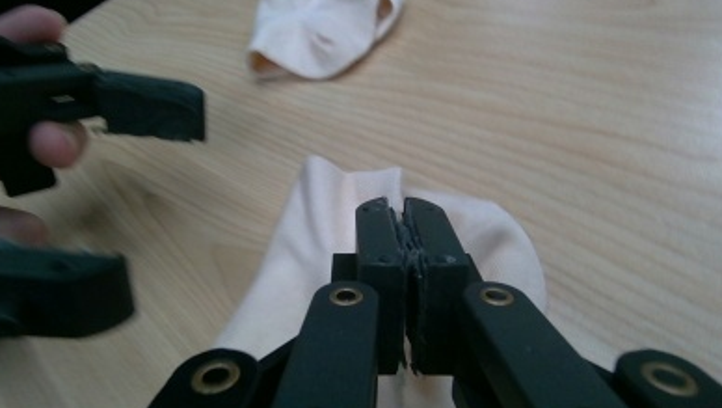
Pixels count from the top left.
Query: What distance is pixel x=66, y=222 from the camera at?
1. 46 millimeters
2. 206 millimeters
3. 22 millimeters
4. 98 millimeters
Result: 2
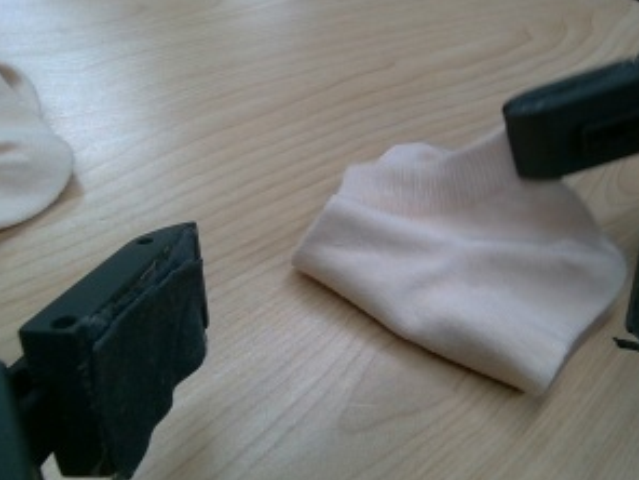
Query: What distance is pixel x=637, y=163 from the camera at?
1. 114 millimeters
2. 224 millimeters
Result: 2
